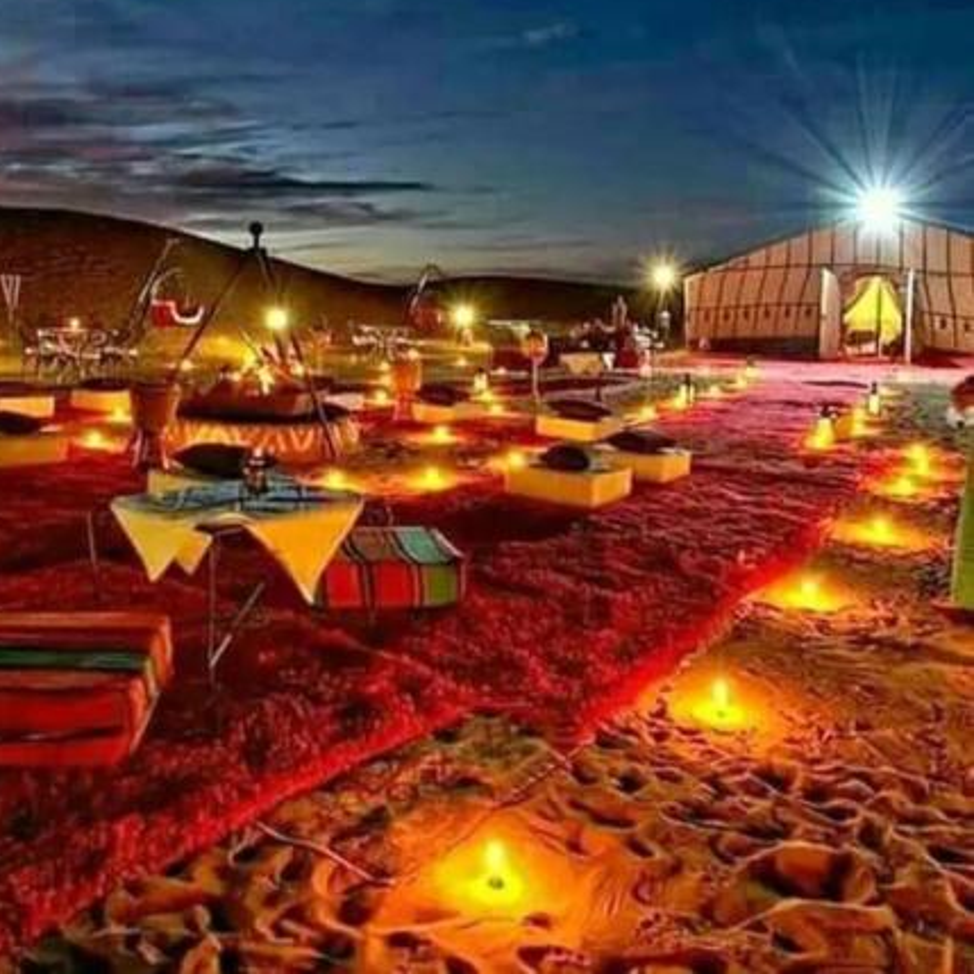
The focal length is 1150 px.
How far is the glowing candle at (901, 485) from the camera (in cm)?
924.2
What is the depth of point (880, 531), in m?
7.516
